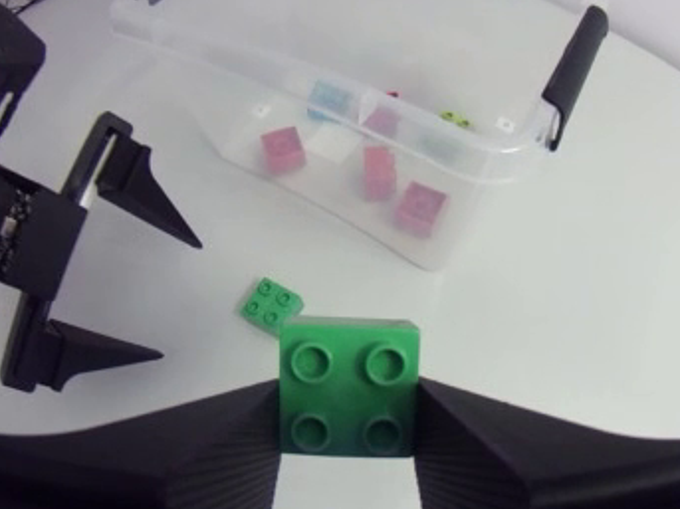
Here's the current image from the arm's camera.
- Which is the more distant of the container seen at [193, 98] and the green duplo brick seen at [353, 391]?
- the container
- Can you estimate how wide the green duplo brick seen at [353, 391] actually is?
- 30 millimeters
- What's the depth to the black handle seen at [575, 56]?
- 178 millimeters
